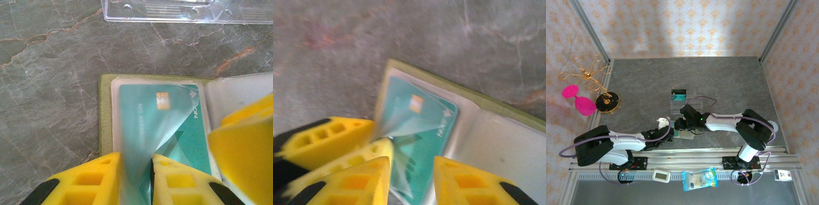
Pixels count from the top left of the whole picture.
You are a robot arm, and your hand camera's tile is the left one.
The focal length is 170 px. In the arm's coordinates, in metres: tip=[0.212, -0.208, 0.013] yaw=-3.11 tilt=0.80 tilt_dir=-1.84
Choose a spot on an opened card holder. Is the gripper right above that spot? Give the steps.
Opened card holder: at (105, 115)
Going straight down, the gripper lands at: (136, 165)
Gap right in the picture ≈ -0.017 m
Gap up in the picture ≈ 0.029 m
Picture right, in the arm's axes = (cos(yaw), sin(yaw)) = (cos(-3.11), sin(-3.11)) = (-1.000, -0.032)
Picture up, in the arm's axes = (-sin(yaw), cos(yaw)) = (0.032, -1.000)
Move = gap right · picture right + gap up · picture up = -0.017 · (-1.000, -0.032) + 0.029 · (0.032, -1.000) = (0.018, -0.028) m
Goal = tip + move = (0.212, -0.208) + (0.018, -0.028) = (0.230, -0.236) m
Length of the move = √(0.018² + (-0.028)²) = 0.033 m
Lined up (within 0.02 m)? 0.033 ≥ 0.02, so no
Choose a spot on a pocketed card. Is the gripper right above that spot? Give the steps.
Pocketed card: at (192, 140)
Going straight down, the gripper lands at: (136, 165)
Gap right in the picture ≈ 0.035 m
Gap up in the picture ≈ 0.013 m
Picture right, in the arm's axes = (cos(yaw), sin(yaw)) = (cos(-3.11), sin(-3.11)) = (-1.000, -0.032)
Picture up, in the arm's axes = (-sin(yaw), cos(yaw)) = (0.032, -1.000)
Move = gap right · picture right + gap up · picture up = 0.035 · (-1.000, -0.032) + 0.013 · (0.032, -1.000) = (-0.035, -0.014) m
Goal = tip + move = (0.212, -0.208) + (-0.035, -0.014) = (0.177, -0.222) m
Length of the move = √((-0.035)² + (-0.014)²) = 0.038 m
Lined up (within 0.02 m)? 0.038 ≥ 0.02, so no
